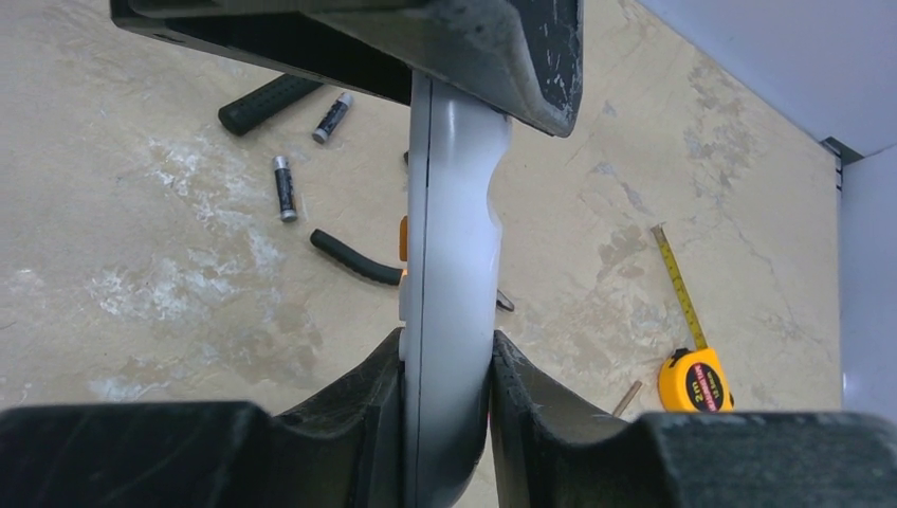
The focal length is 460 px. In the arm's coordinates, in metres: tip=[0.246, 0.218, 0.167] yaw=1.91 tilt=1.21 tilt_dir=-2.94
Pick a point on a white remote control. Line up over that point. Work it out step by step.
White remote control: pixel (450, 275)
Where the gripper would land: (365, 387)
Offset right in the picture: about -0.019 m (measured in the arm's xy plane; from this camera angle, the point appears right of the landing spot)
Offset up in the picture: about 0.004 m
Picture right, in the arm's axes = (cos(yaw), sin(yaw)) = (cos(1.91), sin(1.91)) = (-0.333, 0.943)
Picture up, in the arm's axes = (-sin(yaw), cos(yaw)) = (-0.943, -0.333)
Move = offset right * picture right + offset up * picture up = -0.019 * (-0.333, 0.943) + 0.004 * (-0.943, -0.333) = (0.003, -0.019) m
Target = tip + move = (0.246, 0.218) + (0.003, -0.019) = (0.249, 0.199) m
Length of the move = sqrt(0.003^2 + (-0.019)^2) = 0.019 m
Already lined up (within 0.02 m)? 0.019 < 0.02, so yes
